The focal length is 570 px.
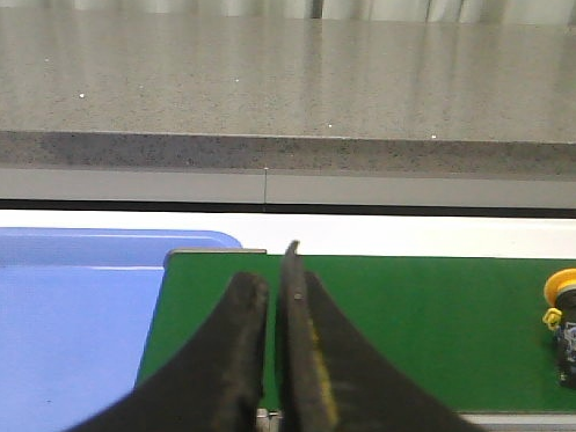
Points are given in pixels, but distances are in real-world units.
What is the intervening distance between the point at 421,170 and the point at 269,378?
1.350 ft

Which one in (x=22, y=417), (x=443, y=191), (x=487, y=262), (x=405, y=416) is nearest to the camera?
(x=405, y=416)

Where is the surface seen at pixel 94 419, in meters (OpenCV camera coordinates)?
(-0.022, 0.023, 0.067)

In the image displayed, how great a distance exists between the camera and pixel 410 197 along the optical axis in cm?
63.6

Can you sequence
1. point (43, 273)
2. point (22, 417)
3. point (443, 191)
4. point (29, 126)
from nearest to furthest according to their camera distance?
point (22, 417) → point (43, 273) → point (29, 126) → point (443, 191)

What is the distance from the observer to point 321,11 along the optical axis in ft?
3.713

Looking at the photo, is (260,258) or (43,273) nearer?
(260,258)

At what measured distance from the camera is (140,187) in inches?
24.61

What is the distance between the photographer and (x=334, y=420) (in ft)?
0.228

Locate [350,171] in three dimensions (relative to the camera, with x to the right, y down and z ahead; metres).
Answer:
(0.068, -0.048, 0.618)

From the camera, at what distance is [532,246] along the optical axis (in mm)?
598

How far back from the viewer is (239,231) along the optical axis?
608 millimetres

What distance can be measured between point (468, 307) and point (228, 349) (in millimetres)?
346

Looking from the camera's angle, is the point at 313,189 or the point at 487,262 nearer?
the point at 487,262

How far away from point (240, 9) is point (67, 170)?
25.02 inches

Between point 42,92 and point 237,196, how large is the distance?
281 millimetres

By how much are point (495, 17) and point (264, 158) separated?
79.3 cm

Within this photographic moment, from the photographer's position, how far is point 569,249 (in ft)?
1.951

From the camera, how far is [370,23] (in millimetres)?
1118

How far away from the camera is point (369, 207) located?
64.5 cm

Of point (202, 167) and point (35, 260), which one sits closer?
point (35, 260)

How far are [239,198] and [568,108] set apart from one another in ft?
1.353

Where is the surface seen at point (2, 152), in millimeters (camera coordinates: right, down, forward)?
(-300, -67, 594)
